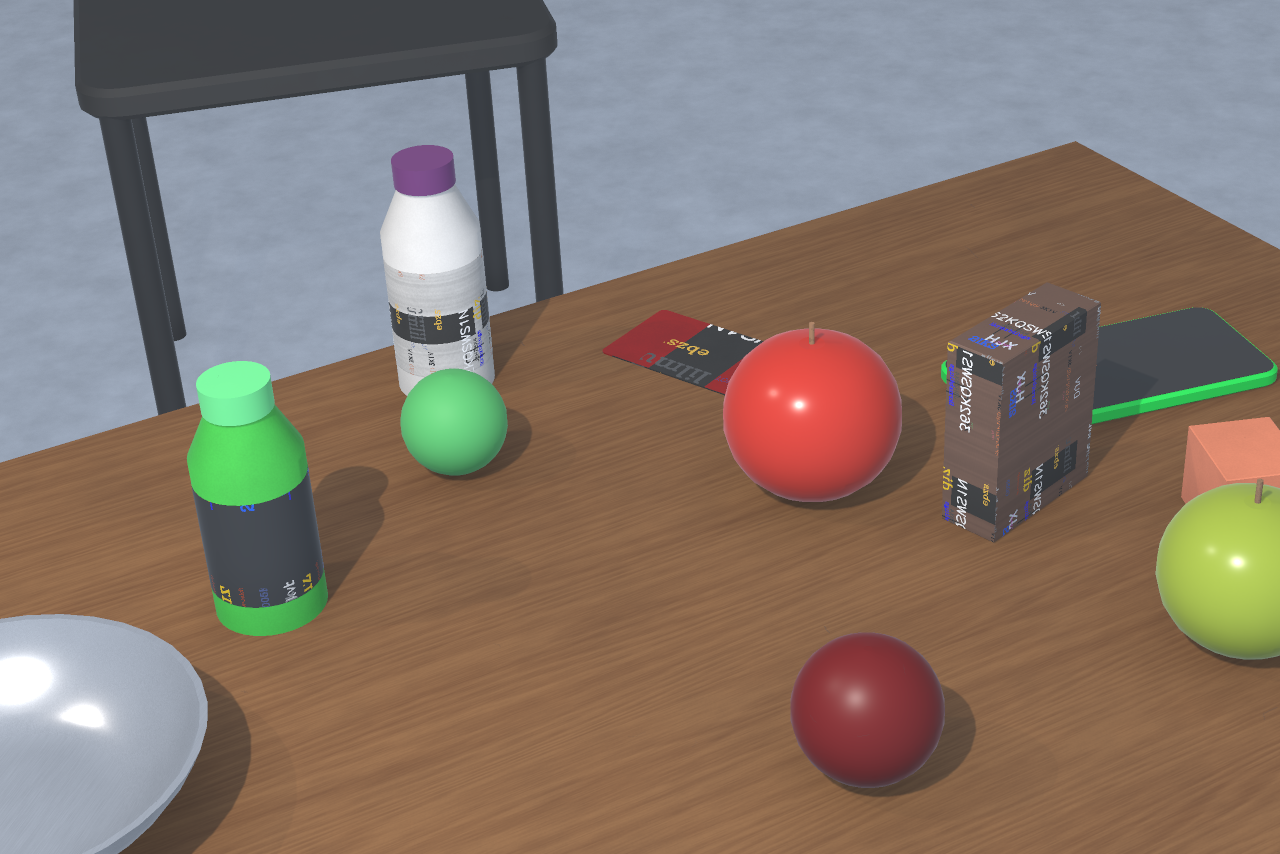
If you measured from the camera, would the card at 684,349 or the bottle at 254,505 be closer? Of the card at 684,349 and the bottle at 254,505, nearest the camera position is the bottle.
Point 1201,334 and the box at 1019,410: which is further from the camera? Of point 1201,334 and the box at 1019,410, the more remote from the camera is point 1201,334.
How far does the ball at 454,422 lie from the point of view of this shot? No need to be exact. Along the camera's viewing axis, the ball at 454,422 is 37 inches out.
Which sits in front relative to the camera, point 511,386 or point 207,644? Between point 207,644 and point 511,386, the nearer to the camera turns out to be point 207,644.
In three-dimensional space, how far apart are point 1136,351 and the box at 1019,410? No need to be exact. The distance of point 1136,351 from the box at 1019,410 is about 7 inches.
